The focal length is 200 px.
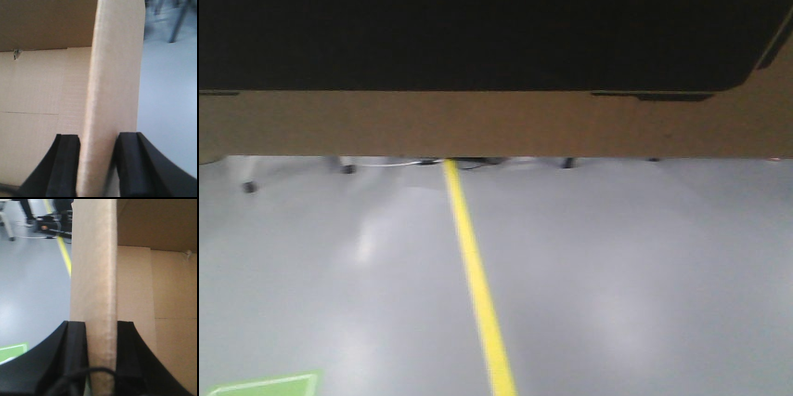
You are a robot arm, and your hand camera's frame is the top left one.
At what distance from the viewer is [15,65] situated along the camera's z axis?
40.6 cm

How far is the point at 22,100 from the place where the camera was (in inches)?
15.09

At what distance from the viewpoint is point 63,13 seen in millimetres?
270

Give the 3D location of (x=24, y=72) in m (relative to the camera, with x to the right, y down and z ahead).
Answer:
(-0.145, -0.051, 0.395)

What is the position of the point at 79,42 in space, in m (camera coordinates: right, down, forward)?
(-0.031, -0.093, 0.339)

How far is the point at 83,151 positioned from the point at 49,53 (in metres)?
0.324

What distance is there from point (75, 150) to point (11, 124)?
317 millimetres

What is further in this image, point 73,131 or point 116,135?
point 73,131

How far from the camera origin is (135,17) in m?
0.182

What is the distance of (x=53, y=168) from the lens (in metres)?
0.085

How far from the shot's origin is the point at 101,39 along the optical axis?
11.1 centimetres

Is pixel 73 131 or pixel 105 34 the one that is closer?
pixel 105 34

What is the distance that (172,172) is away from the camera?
7.7 centimetres

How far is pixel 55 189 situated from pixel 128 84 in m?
0.103

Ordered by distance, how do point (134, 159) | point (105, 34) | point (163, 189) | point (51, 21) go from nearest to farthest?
point (163, 189) → point (134, 159) → point (105, 34) → point (51, 21)

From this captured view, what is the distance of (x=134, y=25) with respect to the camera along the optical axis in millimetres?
177

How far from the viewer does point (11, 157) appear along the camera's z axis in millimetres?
367

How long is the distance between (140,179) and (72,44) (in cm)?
30.3

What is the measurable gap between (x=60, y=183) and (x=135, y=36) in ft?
0.476

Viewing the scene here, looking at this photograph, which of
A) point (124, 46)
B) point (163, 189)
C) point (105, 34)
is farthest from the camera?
point (124, 46)

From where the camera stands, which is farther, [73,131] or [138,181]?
[73,131]

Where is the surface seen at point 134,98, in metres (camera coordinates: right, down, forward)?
(0.035, 0.000, 0.196)
